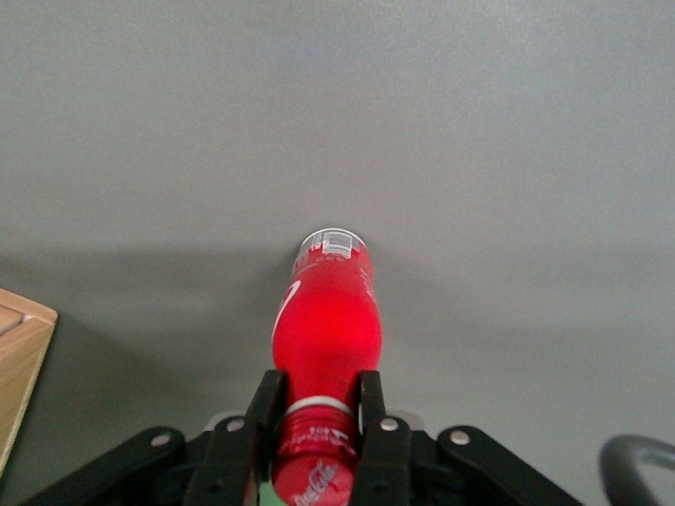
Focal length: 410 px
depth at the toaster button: No toaster button visible.
point (x=405, y=345) camera range: 32 centimetres.
coke bottle pixel: (x=325, y=317)
